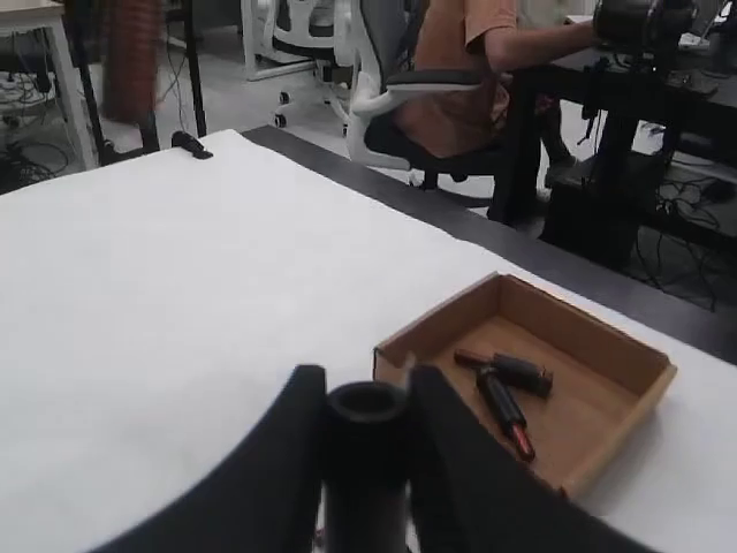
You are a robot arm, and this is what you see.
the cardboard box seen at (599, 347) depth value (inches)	17
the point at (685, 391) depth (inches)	17
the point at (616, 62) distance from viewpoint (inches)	47
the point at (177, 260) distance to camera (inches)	22
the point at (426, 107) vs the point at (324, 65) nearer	point at (426, 107)
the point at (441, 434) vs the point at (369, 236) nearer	point at (441, 434)
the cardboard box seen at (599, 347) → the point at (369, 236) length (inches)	10
